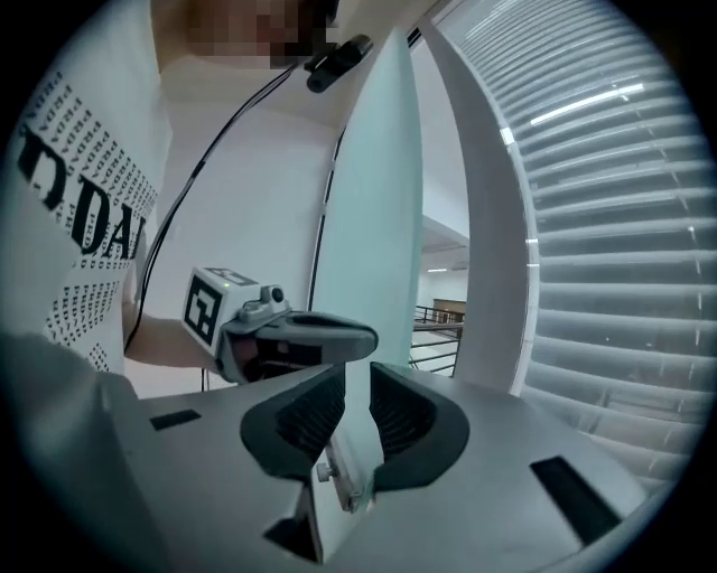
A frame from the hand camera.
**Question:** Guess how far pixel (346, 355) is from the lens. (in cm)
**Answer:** Maybe 14.2 cm.

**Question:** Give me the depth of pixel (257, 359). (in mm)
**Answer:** Close to 139 mm.

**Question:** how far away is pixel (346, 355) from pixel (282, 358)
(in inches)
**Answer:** Straight line: 2.3 in.

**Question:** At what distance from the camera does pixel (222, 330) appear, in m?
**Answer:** Roughly 0.129 m from the viewpoint.

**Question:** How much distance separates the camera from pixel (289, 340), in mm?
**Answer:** 138 mm.

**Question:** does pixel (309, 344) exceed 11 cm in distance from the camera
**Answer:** Yes.

